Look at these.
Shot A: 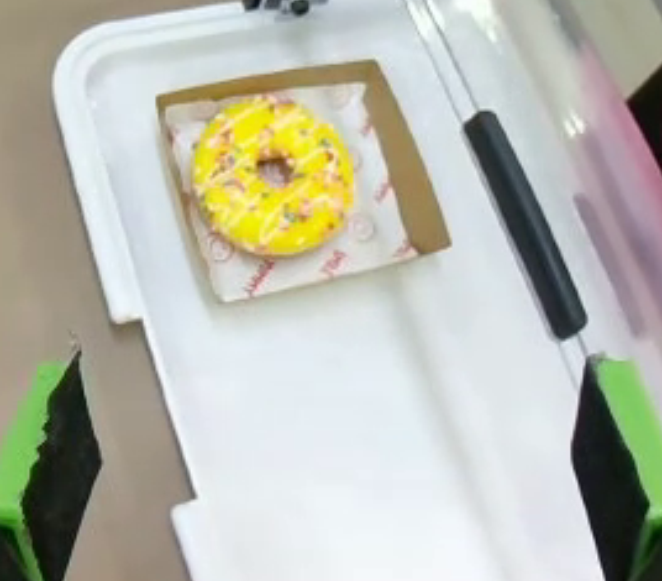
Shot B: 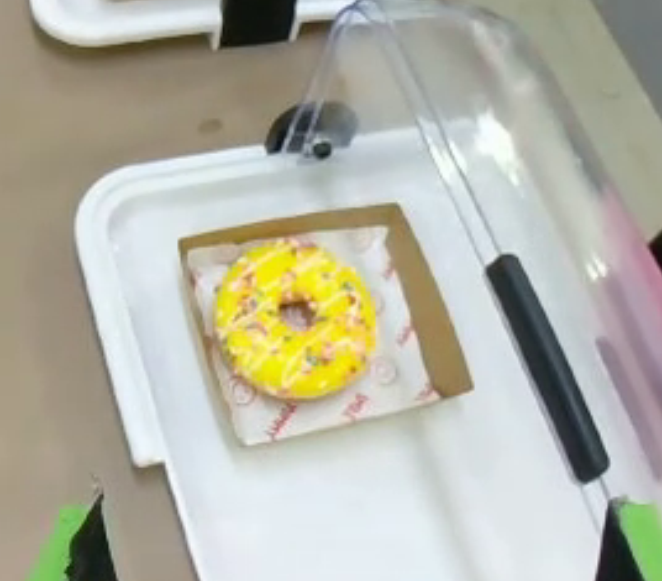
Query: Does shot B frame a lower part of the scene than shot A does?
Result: no
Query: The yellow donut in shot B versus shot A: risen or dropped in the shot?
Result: dropped
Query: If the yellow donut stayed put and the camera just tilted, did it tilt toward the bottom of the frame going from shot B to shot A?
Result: yes
